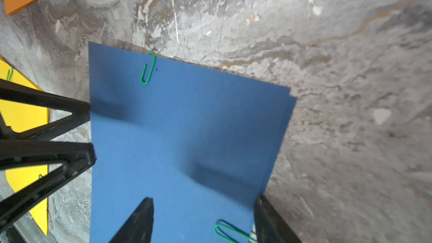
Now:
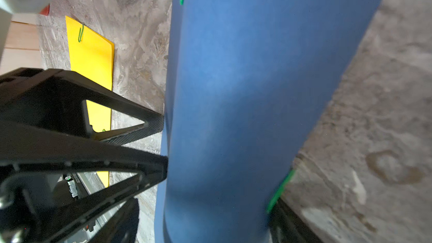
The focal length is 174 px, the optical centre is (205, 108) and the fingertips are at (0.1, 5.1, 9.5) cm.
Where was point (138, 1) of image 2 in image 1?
[72, 68]
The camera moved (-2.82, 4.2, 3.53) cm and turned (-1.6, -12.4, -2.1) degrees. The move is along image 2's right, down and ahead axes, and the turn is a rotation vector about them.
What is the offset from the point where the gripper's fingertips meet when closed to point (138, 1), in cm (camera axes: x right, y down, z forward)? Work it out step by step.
In image 1: (72, 68)
Lens distortion: small
Without the rotation = (72, 68) rotated by (1.6, 12.4, 2.1) degrees = (125, 64)
Disparity in y = 64 - 1 = 63 px
Pixels from centre = 64 - 108 = -44 px
Depth = (focal length * move down - pixels from centre * move ahead) / disparity = (174 * 4.2 - (-44) * 3.53) / 63 = (730.8 - (-155.32)) / 63 = 886.12 / 63 = 14.1 cm
Right of the camera ~ -5.4 cm
Down from the camera ~ -8.1 cm
From the fingertips = (right, down, depth) - fingertips = (-5.4, -8.1, 14.1) - (0.1, 5.1, 9.5) = (-5.5, -13.2, 4.6) cm
Between the fingers? no
